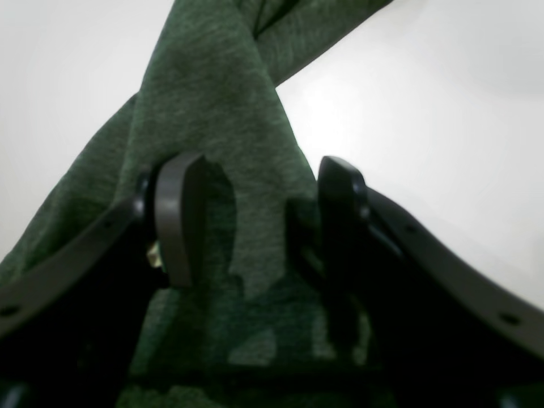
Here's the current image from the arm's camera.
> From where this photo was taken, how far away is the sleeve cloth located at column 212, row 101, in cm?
Roughly 10.3 centimetres.
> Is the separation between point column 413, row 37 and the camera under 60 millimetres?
no
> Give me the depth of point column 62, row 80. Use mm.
It's roughly 127 millimetres from the lens.
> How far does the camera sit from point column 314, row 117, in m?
It's about 0.113 metres away.
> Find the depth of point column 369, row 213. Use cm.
8.4 centimetres.
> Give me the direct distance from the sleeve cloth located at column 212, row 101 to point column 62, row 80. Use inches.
Close to 2.9 inches.
